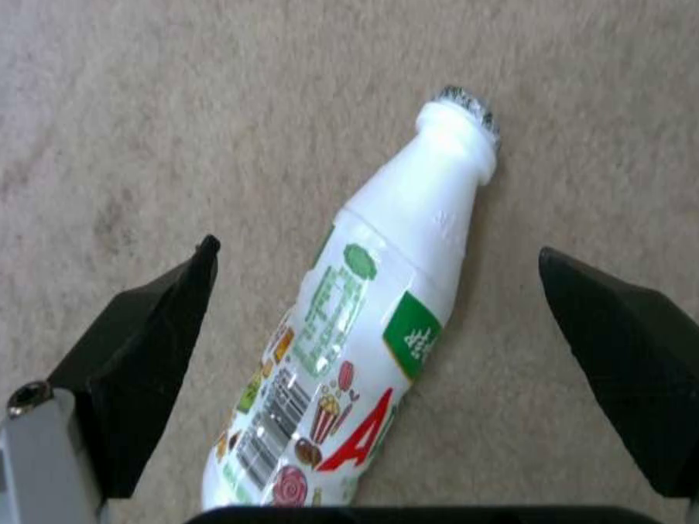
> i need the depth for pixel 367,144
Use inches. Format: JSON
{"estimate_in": 7.0}
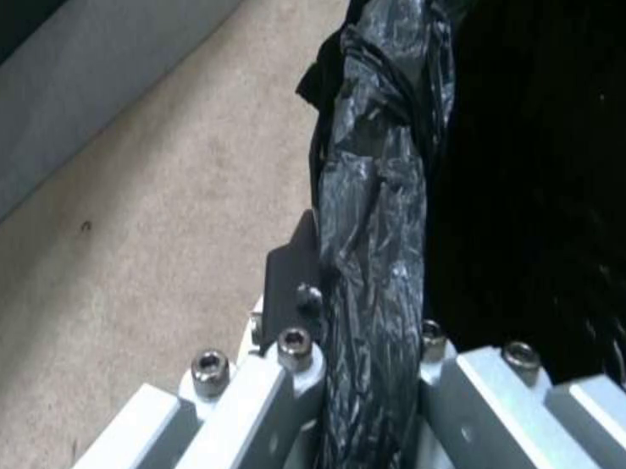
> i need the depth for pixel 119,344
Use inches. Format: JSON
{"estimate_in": 18.4}
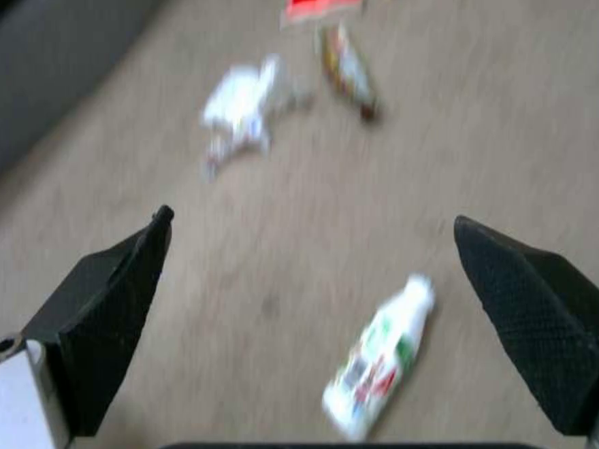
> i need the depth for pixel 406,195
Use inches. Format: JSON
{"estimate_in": 15.1}
